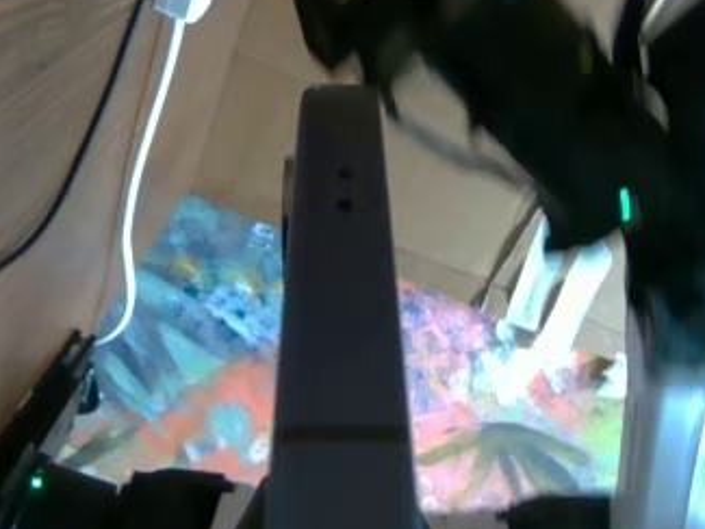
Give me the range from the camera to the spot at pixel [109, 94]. about 42.4 centimetres
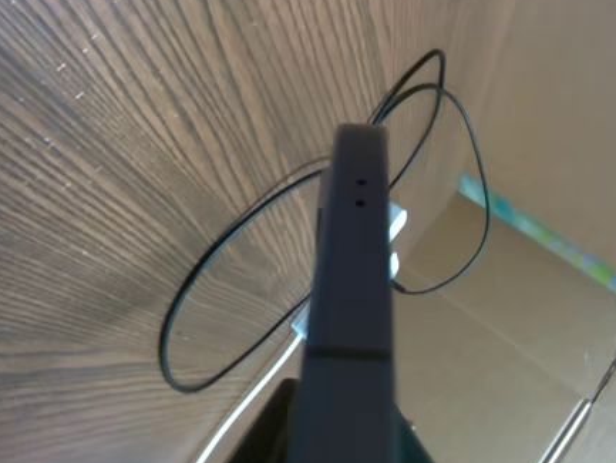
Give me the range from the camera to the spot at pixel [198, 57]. about 20.5 centimetres
